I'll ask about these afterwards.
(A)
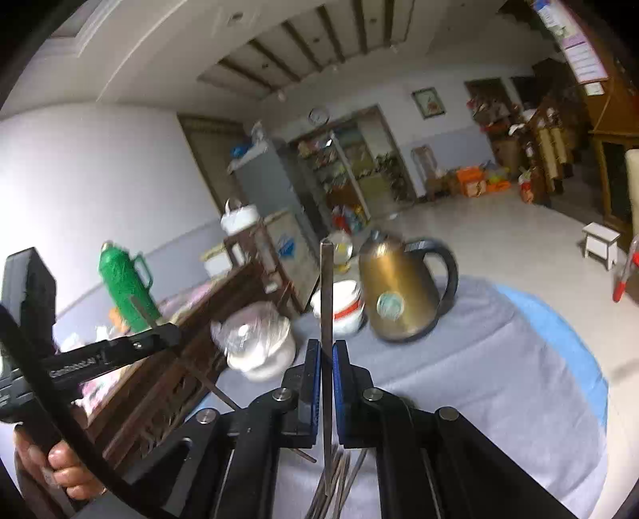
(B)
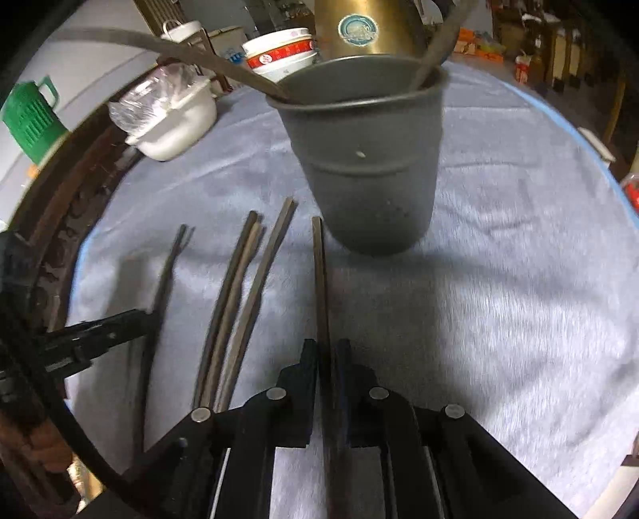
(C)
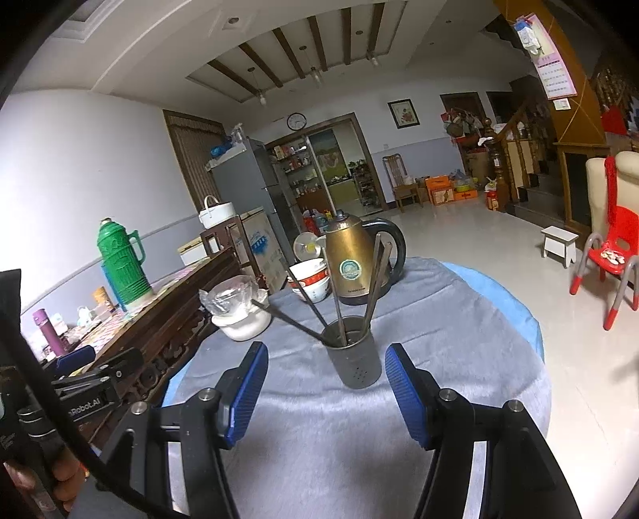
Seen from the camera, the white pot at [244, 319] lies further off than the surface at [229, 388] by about 0.53 m.
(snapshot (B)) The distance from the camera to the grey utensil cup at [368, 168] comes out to 0.09 m.
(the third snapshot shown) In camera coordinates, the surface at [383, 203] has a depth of 4.56 m.
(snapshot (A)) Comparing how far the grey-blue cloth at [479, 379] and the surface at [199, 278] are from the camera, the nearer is the grey-blue cloth at [479, 379].
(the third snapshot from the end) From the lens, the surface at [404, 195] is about 4.54 m away.
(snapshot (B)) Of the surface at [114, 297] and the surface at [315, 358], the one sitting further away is the surface at [114, 297].
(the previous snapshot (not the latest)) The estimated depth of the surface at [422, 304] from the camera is 0.13 m.
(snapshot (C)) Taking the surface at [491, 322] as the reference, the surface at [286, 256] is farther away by 2.72 m.
